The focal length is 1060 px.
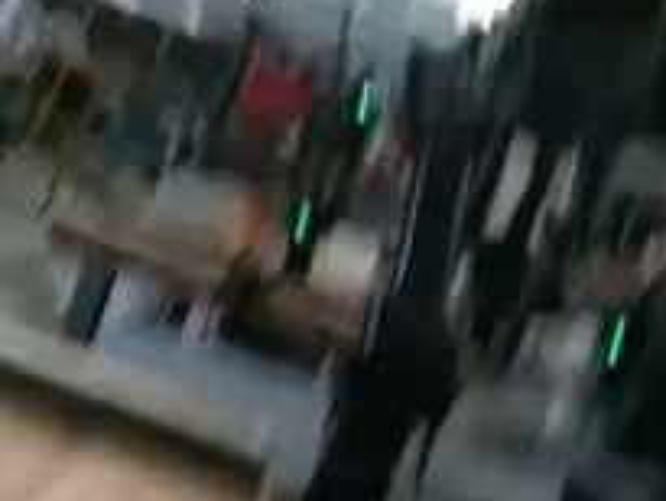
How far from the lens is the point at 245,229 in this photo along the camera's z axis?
2.234m

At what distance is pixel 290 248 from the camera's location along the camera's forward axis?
2.017 m

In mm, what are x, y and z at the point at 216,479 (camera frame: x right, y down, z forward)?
(-86, 171, 771)

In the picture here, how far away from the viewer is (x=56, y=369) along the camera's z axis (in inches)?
34.10

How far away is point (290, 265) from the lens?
6.508 ft

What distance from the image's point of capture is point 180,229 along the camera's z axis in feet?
6.884

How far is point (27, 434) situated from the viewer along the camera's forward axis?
0.737 metres

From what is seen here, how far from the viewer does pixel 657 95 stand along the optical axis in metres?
0.477

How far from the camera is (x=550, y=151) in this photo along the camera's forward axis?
0.503 m

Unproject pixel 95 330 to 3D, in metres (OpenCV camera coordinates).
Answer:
(-0.401, 0.138, 1.799)

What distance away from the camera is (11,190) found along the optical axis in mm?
5682
